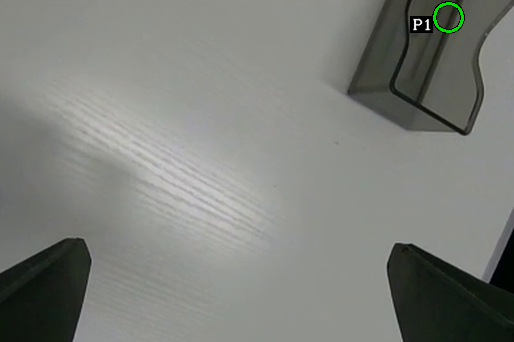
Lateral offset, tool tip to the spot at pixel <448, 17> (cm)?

18.5 cm to the right.

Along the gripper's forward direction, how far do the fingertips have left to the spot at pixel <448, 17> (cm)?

31.9 cm.

